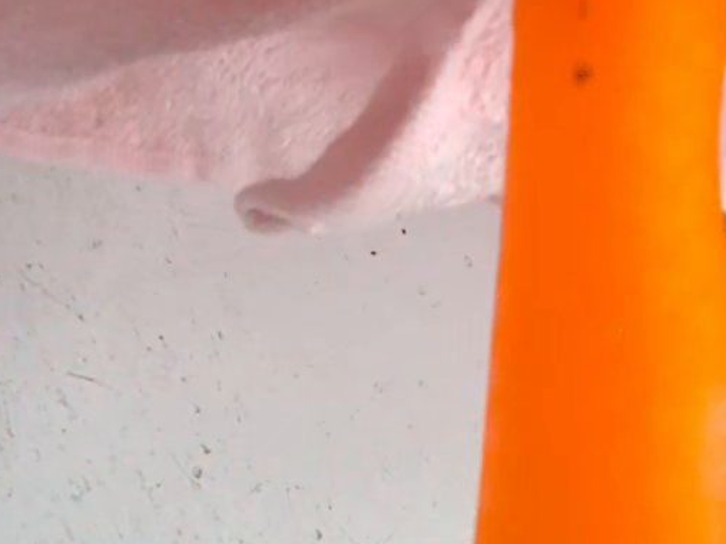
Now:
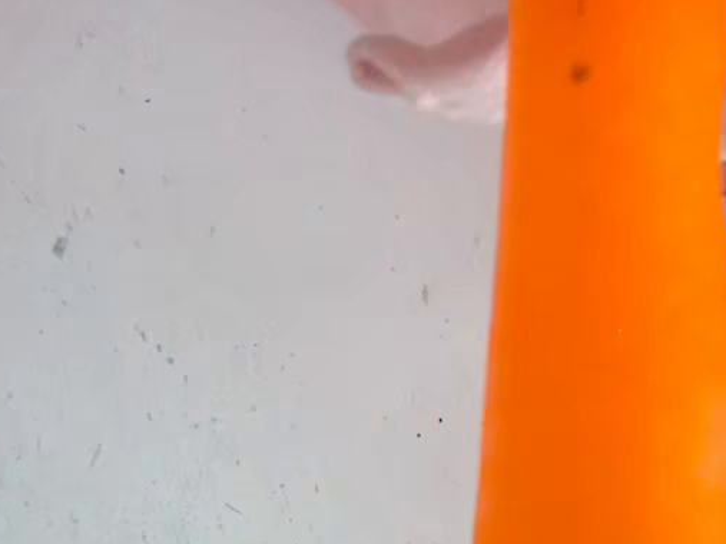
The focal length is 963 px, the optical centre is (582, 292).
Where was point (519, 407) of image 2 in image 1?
moved
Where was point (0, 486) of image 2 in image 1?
out of view
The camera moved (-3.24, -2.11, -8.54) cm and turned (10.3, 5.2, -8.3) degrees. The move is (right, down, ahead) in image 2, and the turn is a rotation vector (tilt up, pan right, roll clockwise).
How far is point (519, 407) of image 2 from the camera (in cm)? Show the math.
In image 1: it moved, so can't triangulate
Depth ≈ 7.7 cm
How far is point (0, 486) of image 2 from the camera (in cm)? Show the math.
In image 1: out of view, so can't triangulate
Depth ≈ 21.9 cm
